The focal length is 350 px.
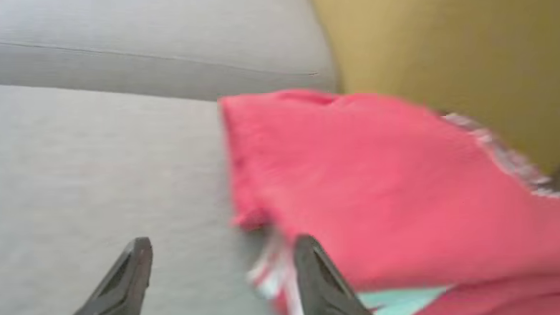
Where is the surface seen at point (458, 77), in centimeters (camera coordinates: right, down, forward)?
(20.1, -8.8, 46.1)

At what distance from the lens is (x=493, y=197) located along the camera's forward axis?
179mm

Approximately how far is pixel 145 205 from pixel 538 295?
20.2cm

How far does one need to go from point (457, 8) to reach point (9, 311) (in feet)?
1.53

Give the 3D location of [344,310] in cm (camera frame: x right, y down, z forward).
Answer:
(1.5, 3.4, 7.8)

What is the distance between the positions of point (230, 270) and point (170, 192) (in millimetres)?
69

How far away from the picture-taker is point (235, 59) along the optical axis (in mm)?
503

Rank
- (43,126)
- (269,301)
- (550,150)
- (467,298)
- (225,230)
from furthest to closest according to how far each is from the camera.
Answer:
1. (550,150)
2. (43,126)
3. (225,230)
4. (269,301)
5. (467,298)

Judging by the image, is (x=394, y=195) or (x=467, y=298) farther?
(x=394, y=195)

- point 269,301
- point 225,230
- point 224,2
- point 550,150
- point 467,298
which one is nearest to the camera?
point 467,298

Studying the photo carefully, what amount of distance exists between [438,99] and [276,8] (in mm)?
340

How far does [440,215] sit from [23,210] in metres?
0.21

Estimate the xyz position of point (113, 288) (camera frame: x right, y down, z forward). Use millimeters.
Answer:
(-41, 32, 78)

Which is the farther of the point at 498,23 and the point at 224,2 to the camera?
the point at 224,2

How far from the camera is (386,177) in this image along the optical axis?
184mm

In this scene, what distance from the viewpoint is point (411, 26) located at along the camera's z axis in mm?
447

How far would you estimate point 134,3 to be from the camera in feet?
1.76

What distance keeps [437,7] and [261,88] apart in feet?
0.70

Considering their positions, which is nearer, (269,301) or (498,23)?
(269,301)

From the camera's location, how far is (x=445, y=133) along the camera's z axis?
0.696ft

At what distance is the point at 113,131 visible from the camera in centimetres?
26.1

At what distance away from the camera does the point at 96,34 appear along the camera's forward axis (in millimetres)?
468

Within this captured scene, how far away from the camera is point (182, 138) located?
0.27 meters
